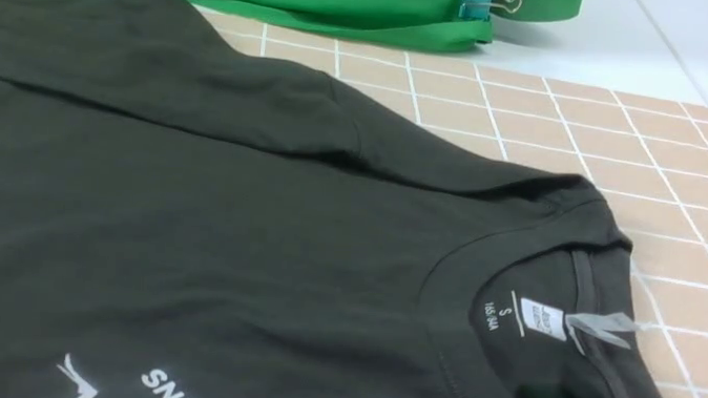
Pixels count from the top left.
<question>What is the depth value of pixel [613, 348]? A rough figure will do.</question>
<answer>~41 centimetres.</answer>
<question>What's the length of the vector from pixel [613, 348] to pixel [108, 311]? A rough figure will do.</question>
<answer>~21 centimetres.</answer>
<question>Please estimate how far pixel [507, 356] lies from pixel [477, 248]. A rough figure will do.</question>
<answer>~7 centimetres.</answer>
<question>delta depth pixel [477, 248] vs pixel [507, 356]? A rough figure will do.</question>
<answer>~6 centimetres.</answer>
